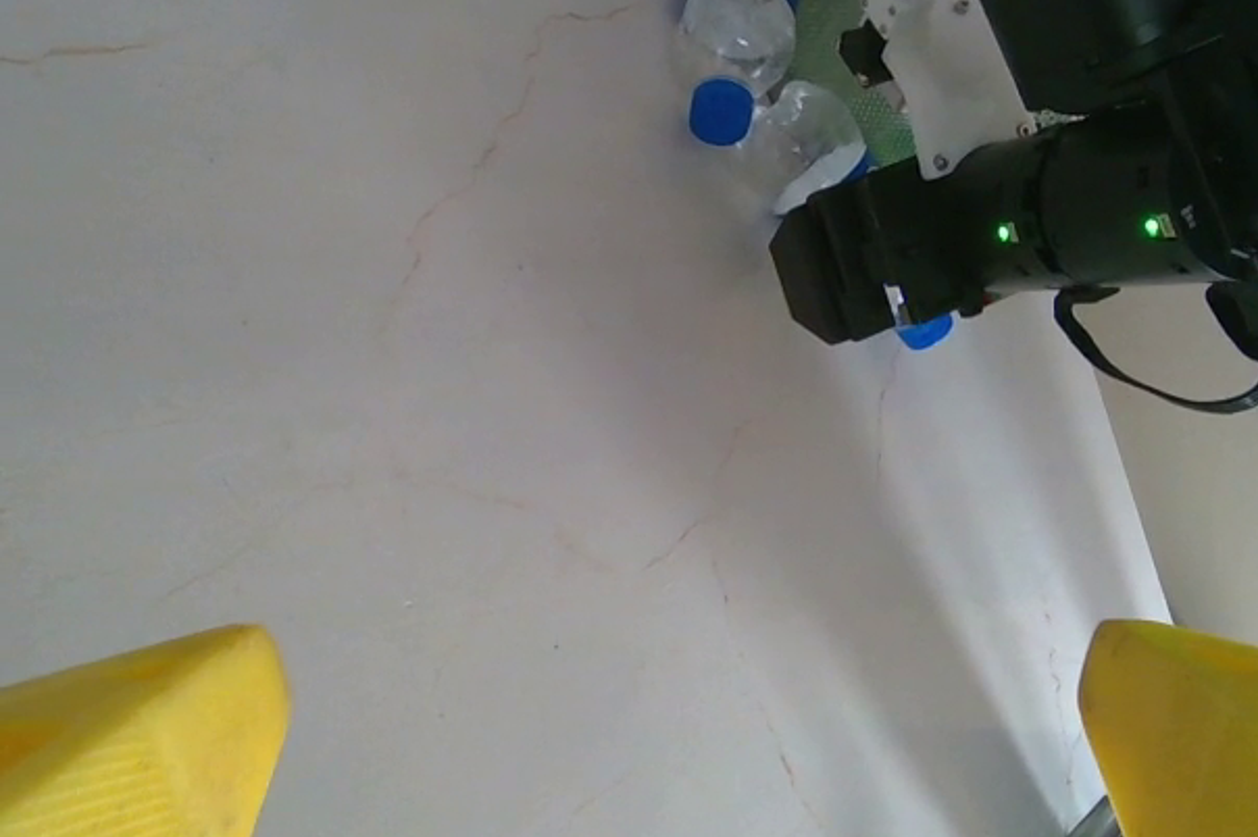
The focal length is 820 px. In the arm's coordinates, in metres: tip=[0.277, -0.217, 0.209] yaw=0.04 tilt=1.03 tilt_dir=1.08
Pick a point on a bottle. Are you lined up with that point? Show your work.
Bottle: at (738, 23)
Spot straight below the gripper: (246, 684)
Offset right in the image ≈ 0.161 m
Offset up in the image ≈ 0.305 m
Image right, in the arm's axes = (cos(yaw), sin(yaw)) = (cos(0.04), sin(0.04)) = (0.999, 0.040)
Image up, in the arm's axes = (-sin(yaw), cos(yaw)) = (-0.040, 0.999)
Move = offset right × image right + offset up × image up = 0.161 × (0.999, 0.040) + 0.305 × (-0.040, 0.999) = (0.149, 0.311) m
Goal = tip + move = (0.277, -0.217) + (0.149, 0.311) = (0.426, 0.094) m
Length of the move = √(0.149² + 0.311²) = 0.345 m
Lined up (within 0.02 m)? 0.345 ≥ 0.02, so no
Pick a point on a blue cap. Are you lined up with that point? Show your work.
Blue cap: at (723, 103)
Spot straight below the gripper: (246, 684)
Offset right in the image ≈ 0.156 m
Offset up in the image ≈ 0.259 m
Image right, in the arm's axes = (cos(yaw), sin(yaw)) = (cos(0.04), sin(0.04)) = (0.999, 0.040)
Image up, in the arm's axes = (-sin(yaw), cos(yaw)) = (-0.040, 0.999)
Move = offset right × image right + offset up × image up = 0.156 × (0.999, 0.040) + 0.259 × (-0.040, 0.999) = (0.145, 0.265) m
Goal = tip + move = (0.277, -0.217) + (0.145, 0.265) = (0.422, 0.048) m
Length of the move = √(0.145² + 0.265²) = 0.302 m
Lined up (within 0.02 m)? 0.302 ≥ 0.02, so no
